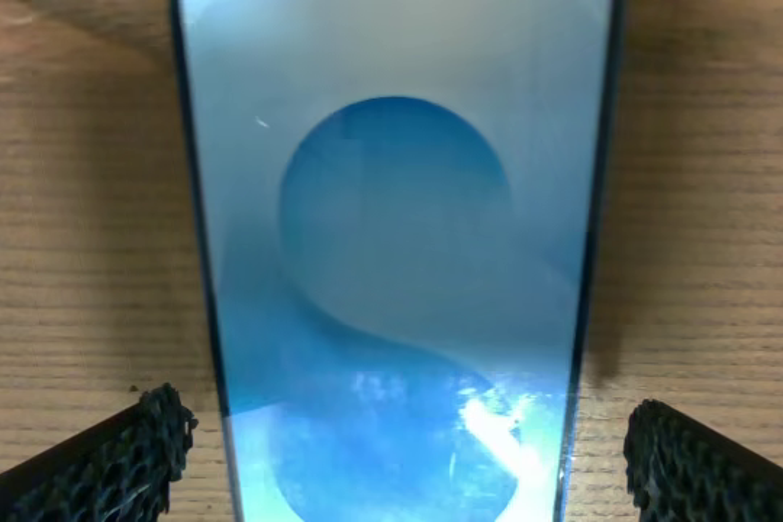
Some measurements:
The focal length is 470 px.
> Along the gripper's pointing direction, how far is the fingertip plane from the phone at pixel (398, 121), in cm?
About 1.9 cm.
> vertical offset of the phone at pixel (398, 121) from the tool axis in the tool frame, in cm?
Up 5.7 cm.
